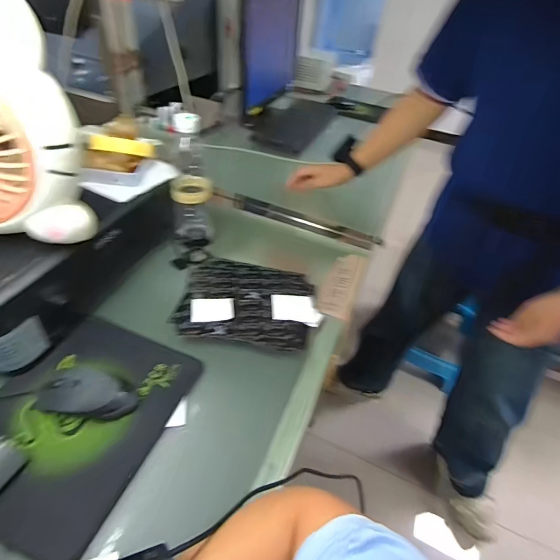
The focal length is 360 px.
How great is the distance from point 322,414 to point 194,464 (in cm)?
94.3

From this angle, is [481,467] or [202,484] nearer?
[202,484]

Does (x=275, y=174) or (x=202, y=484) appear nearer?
(x=202, y=484)

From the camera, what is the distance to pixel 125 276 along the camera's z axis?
22.16 inches

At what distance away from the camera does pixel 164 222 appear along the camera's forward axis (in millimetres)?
611

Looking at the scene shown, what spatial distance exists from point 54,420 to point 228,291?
0.28 m

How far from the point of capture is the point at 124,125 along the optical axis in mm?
584

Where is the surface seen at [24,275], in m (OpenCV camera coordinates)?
(-0.292, -0.006, 0.413)

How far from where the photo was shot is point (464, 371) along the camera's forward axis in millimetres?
904

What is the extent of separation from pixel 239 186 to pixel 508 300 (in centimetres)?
71.7

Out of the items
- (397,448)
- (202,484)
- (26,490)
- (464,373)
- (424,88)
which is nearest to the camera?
(26,490)

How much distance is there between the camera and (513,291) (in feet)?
2.02

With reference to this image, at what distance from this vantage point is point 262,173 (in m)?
1.02

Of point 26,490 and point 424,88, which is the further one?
point 424,88

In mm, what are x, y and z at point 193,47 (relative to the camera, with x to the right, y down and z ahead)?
(-339, -914, 1420)

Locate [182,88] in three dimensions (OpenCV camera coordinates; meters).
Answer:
(-0.202, -0.397, 0.748)

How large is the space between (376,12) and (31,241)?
176.7 centimetres

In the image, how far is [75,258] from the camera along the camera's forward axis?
0.46 meters

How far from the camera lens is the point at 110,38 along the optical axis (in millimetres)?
654

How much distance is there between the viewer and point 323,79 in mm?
1469

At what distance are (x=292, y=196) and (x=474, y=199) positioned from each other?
0.53 m

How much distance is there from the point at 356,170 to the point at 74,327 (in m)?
0.63

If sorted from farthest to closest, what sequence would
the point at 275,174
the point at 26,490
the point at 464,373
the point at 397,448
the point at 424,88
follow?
the point at 397,448 → the point at 275,174 → the point at 464,373 → the point at 424,88 → the point at 26,490
